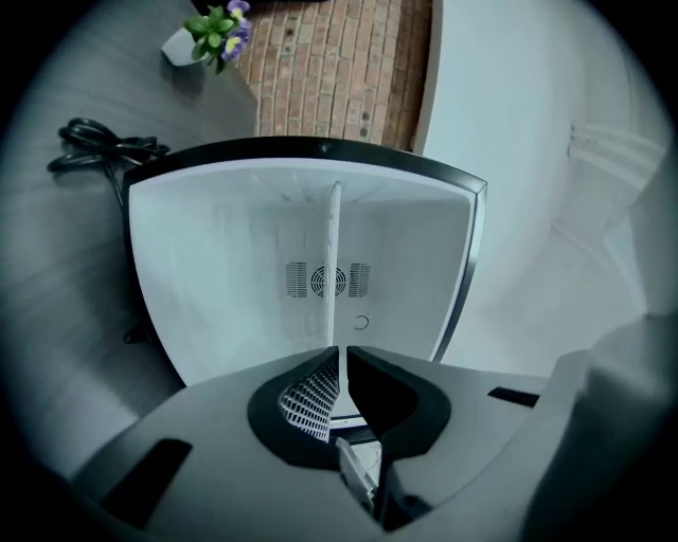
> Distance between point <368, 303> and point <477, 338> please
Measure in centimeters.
About 136.3 centimeters.
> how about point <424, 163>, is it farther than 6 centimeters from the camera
yes
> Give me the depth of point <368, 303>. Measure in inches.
It's roughly 16.0 inches from the lens.
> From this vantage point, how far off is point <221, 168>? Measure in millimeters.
Depth: 110 millimeters.
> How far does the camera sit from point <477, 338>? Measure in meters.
Approximately 1.051 meters.
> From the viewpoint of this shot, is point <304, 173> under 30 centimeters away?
yes
